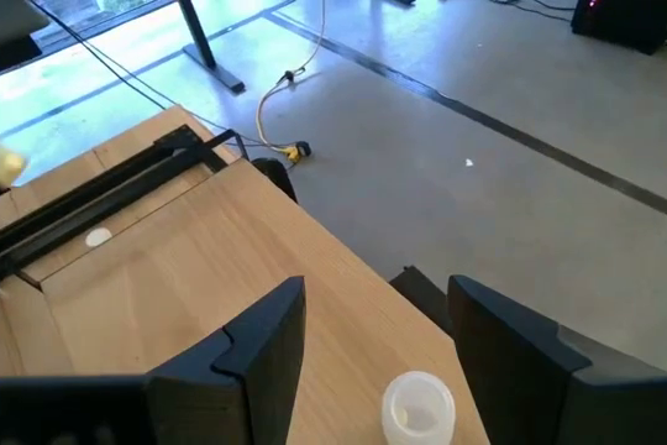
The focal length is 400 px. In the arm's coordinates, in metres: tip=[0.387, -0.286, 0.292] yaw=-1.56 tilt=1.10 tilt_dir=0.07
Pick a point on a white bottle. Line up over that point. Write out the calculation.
White bottle: pixel (420, 406)
Going straight down, the gripper lands at: (395, 400)
Error right in the picture ~ 0.011 m
Error up in the picture ~ -0.001 m
Picture right, in the arm's axes = (cos(yaw), sin(yaw)) = (cos(-1.56), sin(-1.56)) = (0.011, -1.000)
Picture up, in the arm's axes = (-sin(yaw), cos(yaw)) = (1.000, 0.011)
Move = error right * picture right + error up * picture up = 0.011 * (0.011, -1.000) + (-0.001) * (1.000, 0.011) = (-0.001, -0.011) m
Goal = tip + move = (0.387, -0.286) + (-0.001, -0.011) = (0.386, -0.297) m
Distance to move = sqrt((-0.001)**2 + (-0.011)**2) = 0.011 m
Lined up before the move (within 0.02 m)? 0.011 < 0.02, so yes
